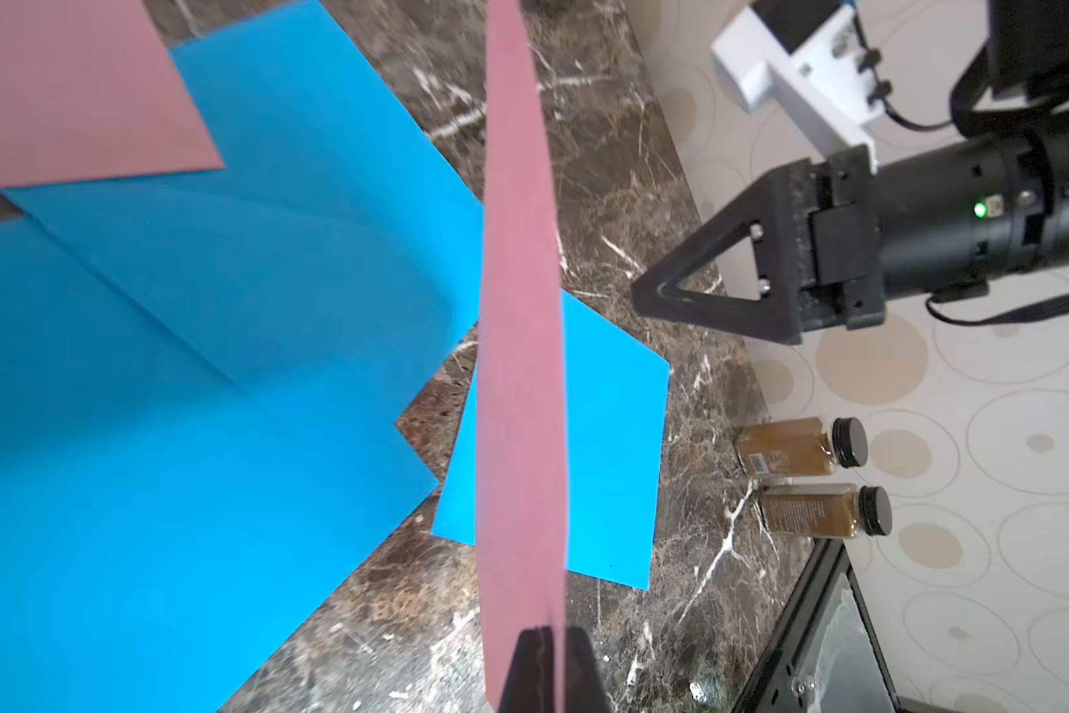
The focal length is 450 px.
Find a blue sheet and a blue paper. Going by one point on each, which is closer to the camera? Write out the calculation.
Blue sheet: at (227, 246), depth ≈ 21.4 cm
Blue paper: at (139, 530), depth ≈ 17.8 cm
Compare the depths: 17.8 < 21.4
Closer: blue paper
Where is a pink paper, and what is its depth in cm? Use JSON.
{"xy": [55, 97], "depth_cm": 18.5}
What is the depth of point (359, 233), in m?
0.255
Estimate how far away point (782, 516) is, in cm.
45.9
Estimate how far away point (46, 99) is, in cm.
18.3
